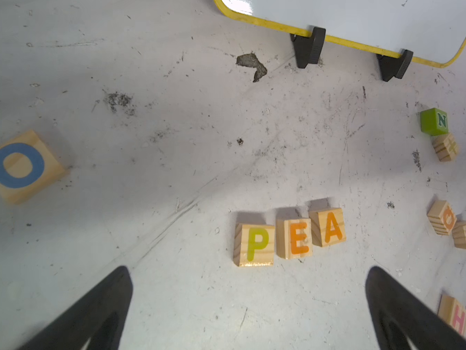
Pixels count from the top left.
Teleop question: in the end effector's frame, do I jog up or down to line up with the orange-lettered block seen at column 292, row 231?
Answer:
Move down.
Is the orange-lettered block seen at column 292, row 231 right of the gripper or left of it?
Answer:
Right!
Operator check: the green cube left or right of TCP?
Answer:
Right, I think.
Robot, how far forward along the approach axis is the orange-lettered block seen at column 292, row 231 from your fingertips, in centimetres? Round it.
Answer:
The orange-lettered block seen at column 292, row 231: 9cm.
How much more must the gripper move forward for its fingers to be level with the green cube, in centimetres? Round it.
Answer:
24cm.
